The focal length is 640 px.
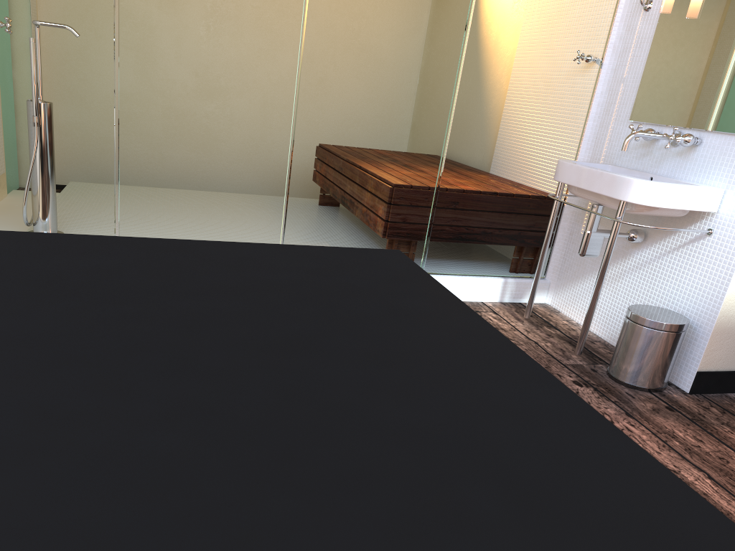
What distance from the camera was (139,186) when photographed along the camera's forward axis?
2562 millimetres

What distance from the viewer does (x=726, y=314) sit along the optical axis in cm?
229

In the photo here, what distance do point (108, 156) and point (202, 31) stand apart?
0.60m

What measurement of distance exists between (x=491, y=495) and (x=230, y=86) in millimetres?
2501

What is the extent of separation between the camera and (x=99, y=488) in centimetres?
26

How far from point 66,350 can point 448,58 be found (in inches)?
104

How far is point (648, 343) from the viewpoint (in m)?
2.31

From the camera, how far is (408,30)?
104 inches

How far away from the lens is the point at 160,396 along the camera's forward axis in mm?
330

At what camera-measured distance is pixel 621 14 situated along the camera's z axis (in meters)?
2.84

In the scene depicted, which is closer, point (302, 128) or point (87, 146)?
point (87, 146)

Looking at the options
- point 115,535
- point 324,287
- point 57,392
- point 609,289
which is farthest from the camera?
point 609,289

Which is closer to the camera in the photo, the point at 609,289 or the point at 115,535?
the point at 115,535

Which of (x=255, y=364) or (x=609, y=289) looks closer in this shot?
(x=255, y=364)

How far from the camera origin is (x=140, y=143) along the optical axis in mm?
2506

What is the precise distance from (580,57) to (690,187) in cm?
98

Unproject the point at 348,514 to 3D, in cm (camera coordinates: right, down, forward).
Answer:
(-1, 9, 26)

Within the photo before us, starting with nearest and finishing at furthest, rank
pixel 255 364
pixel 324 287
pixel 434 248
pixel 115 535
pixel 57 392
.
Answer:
1. pixel 115 535
2. pixel 57 392
3. pixel 255 364
4. pixel 324 287
5. pixel 434 248

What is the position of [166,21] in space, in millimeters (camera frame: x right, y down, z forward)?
(-755, -1047, 2386)

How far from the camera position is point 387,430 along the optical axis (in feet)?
1.07

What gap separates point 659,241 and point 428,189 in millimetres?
1002

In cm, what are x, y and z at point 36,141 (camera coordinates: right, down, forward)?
(-125, -60, 240)

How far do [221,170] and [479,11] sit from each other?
1279 millimetres
